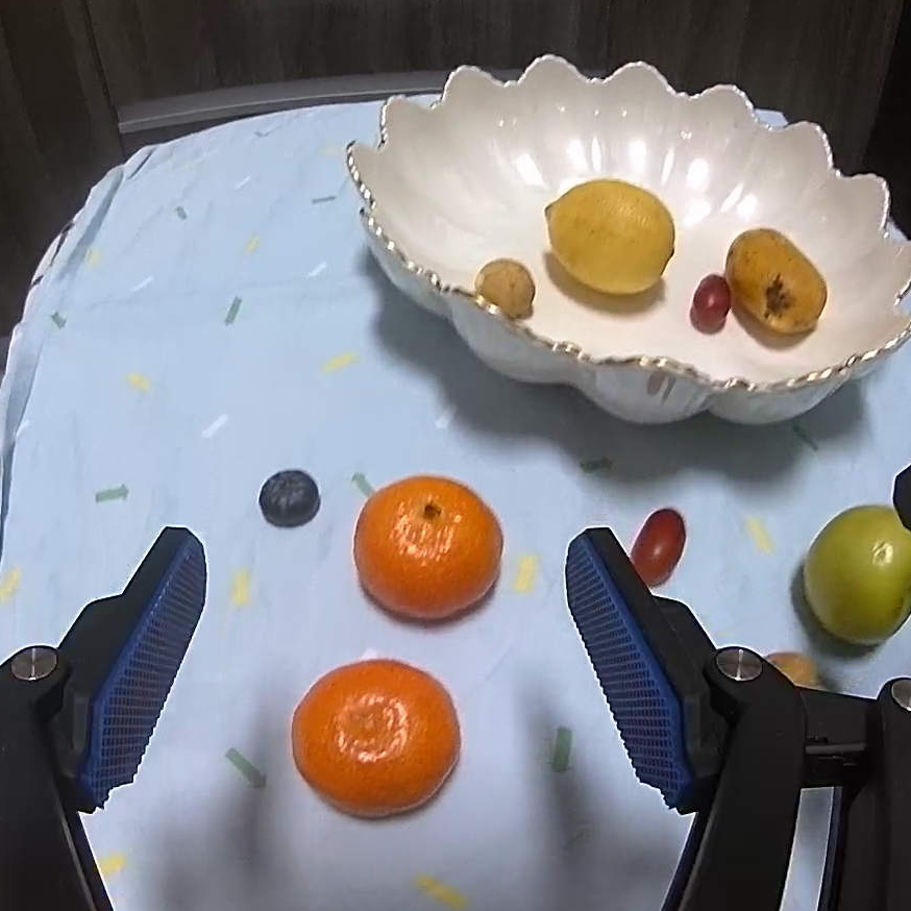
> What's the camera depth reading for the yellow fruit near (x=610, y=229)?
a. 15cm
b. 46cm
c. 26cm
c
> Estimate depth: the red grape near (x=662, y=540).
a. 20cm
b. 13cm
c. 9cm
a
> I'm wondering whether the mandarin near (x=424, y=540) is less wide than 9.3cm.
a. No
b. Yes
b
